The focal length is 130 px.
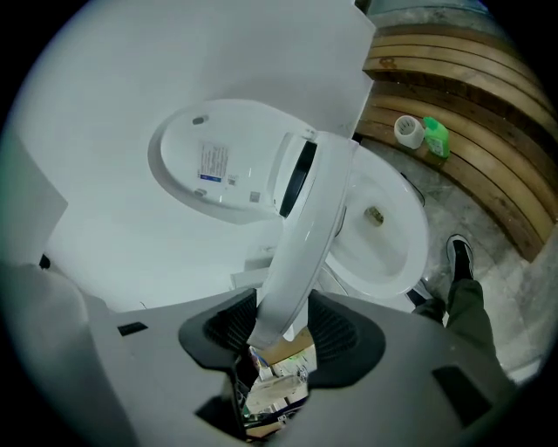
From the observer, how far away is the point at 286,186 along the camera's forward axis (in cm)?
47.2

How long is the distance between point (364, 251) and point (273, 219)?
405 millimetres

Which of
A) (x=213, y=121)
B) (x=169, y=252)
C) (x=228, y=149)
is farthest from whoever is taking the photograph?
(x=169, y=252)

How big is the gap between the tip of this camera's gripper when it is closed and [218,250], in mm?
805

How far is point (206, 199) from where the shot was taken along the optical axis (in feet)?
1.635

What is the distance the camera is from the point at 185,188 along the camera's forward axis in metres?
0.444

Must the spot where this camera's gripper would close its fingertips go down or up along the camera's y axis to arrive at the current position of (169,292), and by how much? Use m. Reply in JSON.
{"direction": "down", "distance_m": 0.601}

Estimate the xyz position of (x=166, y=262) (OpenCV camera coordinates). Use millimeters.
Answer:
(-781, 263, 713)

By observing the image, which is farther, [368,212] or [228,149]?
[368,212]

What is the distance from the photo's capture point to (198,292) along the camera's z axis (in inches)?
42.48

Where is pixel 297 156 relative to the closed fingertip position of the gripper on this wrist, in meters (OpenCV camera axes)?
(0.064, -0.273, 0.294)

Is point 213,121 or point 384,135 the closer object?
point 213,121

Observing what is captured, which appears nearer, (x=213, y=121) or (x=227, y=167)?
(x=213, y=121)

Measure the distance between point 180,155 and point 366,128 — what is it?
0.870 metres

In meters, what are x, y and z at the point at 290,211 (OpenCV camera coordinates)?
(0.041, -0.048, 0.518)

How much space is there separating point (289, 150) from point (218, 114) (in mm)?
255

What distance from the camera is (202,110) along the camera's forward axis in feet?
0.903

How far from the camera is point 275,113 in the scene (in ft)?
0.964

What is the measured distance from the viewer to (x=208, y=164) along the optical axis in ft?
1.348

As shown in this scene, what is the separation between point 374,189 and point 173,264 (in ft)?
4.037

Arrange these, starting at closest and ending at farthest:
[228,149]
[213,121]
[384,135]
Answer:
[213,121]
[228,149]
[384,135]

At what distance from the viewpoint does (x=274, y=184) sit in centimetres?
51.7

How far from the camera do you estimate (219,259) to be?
2.834 feet

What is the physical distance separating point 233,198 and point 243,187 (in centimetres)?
6.9

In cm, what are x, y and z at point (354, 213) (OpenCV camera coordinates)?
(33.1, -4.6, 54.2)

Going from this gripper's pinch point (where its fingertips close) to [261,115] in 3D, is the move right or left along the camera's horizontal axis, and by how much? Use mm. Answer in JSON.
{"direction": "left", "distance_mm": 46}

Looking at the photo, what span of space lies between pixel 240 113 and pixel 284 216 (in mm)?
403
